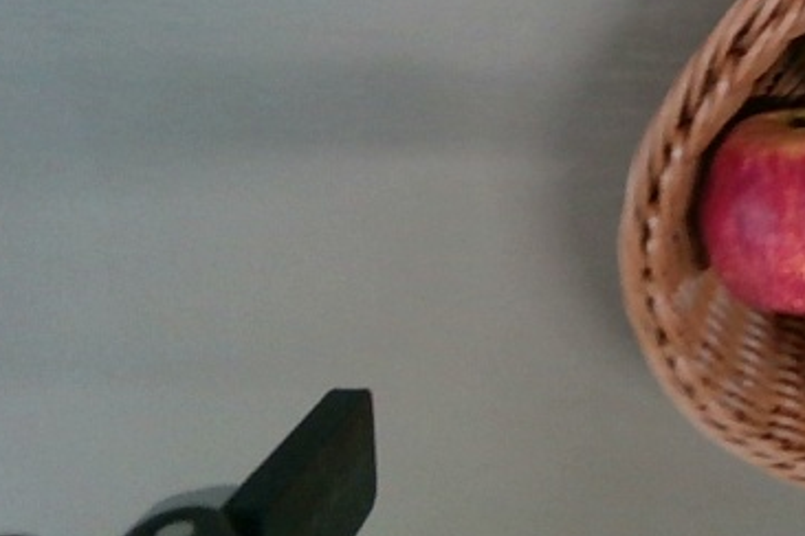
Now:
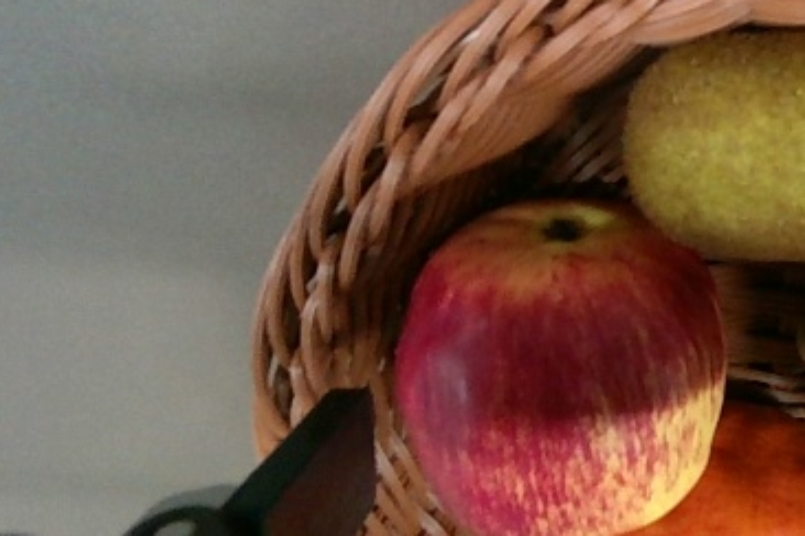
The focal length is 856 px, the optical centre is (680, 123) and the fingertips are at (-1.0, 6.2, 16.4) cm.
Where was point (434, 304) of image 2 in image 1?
[737, 168]
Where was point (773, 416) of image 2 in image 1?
out of view
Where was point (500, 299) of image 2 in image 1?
[782, 158]
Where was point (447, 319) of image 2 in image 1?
[749, 174]
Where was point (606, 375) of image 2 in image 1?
out of view
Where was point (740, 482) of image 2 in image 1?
out of view
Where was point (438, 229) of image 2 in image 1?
[720, 130]
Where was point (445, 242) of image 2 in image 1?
[726, 137]
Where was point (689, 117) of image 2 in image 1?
out of view
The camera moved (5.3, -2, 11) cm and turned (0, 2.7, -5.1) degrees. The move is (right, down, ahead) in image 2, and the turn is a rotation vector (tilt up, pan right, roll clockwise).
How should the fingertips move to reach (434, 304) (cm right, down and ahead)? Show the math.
In image 1: (737, 168)
Lens distortion: small
With the camera's turn undone = (737, 168) rotated by (0, -2.7, 5.1) degrees = (692, 171)
Parallax in x = 692 - 434 = 258 px
Pixels from centre = 692 - 680 = 12 px
Depth = (focal length × move right - pixels from centre × move ahead) / parallax = (856 × 5.3 - 12 × 11) / 258 = (4536.8 - 132) / 258 = 4404.8 / 258 = 17.1 cm
Right of the camera = (x - centre x) × depth / focal length = (434 - 680) × 17.1 / 856 = -4.9 cm
Down from the camera = (y - centre y) × depth / focal length = (304 - 123) × 17.1 / 856 = 3.6 cm
Offset = (right, down, depth) - fingertips = (-4.9, 3.6, 17.1) - (-1.0, 6.2, 16.4) = (-3.9, -2.6, 0.7) cm
Between the fingers? no
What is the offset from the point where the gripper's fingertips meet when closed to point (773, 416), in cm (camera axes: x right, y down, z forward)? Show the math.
In image 1: out of view, so can't triangulate
Estimated depth ≈ 22.7 cm
Right of the camera = (x - centre x) × depth / focal length = (773 - 680) × 22.7 / 856 = 2.5 cm
Down from the camera = (y - centre y) × depth / focal length = (416 - 123) × 22.7 / 856 = 7.8 cm
Offset = (right, down, depth) - fingertips = (2.5, 7.8, 22.7) - (-1.0, 6.2, 16.4) = (3.5, 1.6, 6.3) cm
Between the fingers? no
